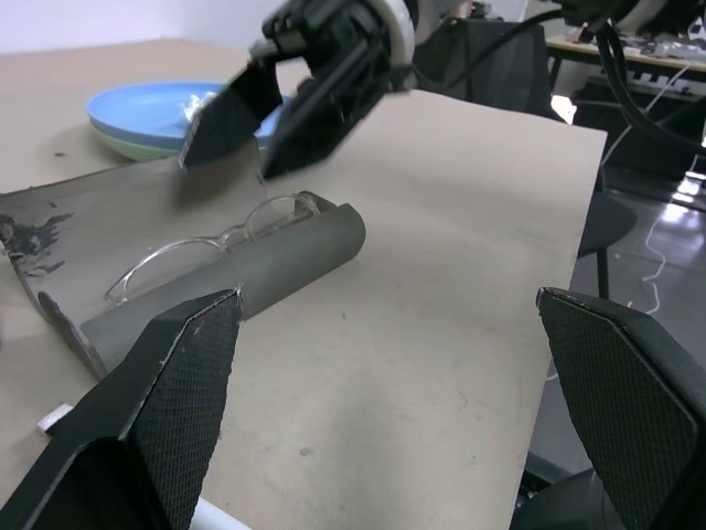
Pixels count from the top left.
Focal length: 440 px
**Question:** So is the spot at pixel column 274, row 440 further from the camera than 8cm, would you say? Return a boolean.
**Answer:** True

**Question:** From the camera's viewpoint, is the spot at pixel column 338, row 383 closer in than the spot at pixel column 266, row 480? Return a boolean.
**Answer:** False

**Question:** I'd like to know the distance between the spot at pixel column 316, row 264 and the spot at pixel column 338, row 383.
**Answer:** Roughly 8.1cm.

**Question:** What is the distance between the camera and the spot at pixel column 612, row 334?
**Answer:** Roughly 7.4cm.

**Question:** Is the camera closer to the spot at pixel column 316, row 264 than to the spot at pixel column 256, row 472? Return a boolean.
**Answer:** False

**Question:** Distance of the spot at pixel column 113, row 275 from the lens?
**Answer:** Roughly 22.6cm.

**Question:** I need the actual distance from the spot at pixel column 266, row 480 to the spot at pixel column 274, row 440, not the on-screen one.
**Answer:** Roughly 1.7cm.

